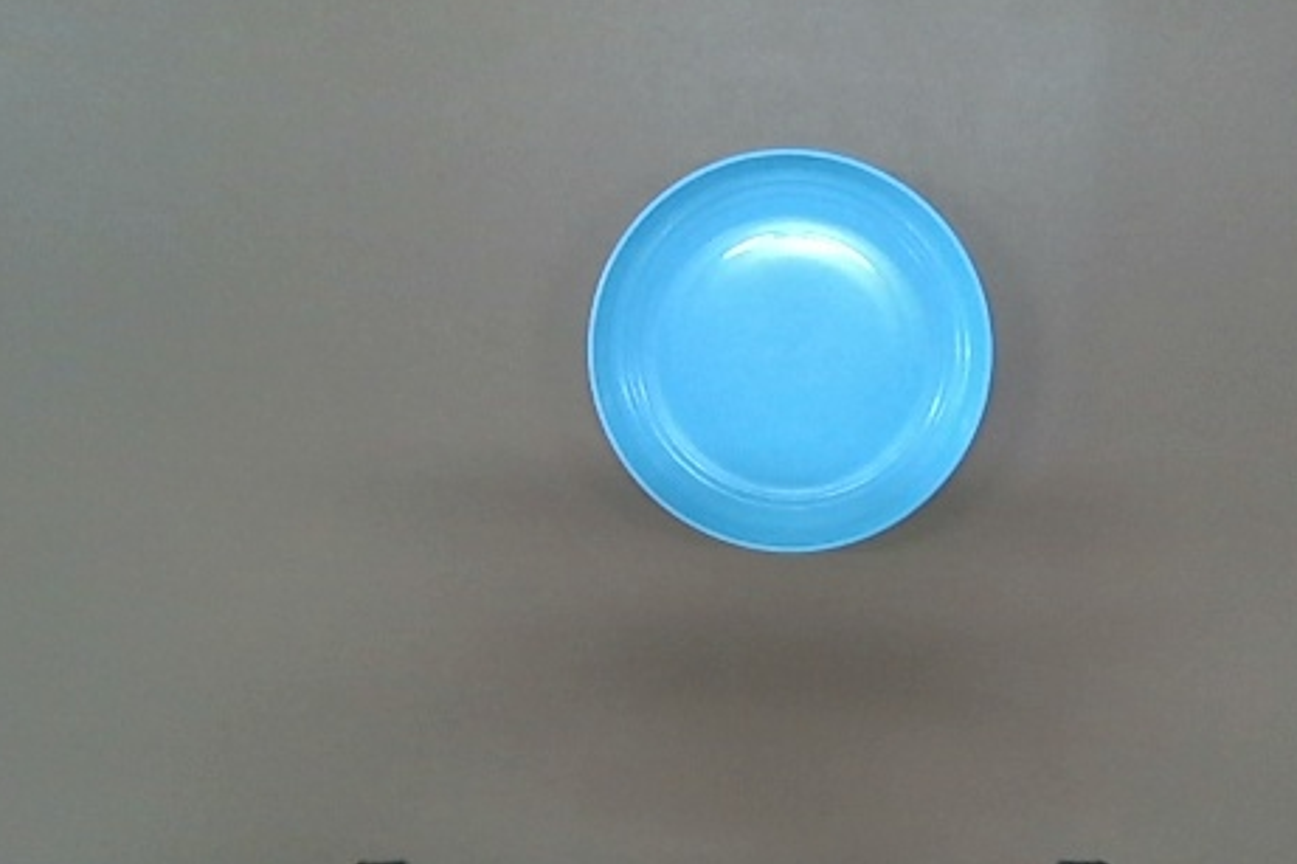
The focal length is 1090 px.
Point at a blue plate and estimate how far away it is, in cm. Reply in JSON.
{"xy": [786, 319], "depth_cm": 54.6}
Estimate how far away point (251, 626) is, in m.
0.593
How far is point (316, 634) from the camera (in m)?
0.594
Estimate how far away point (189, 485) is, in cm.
57.7
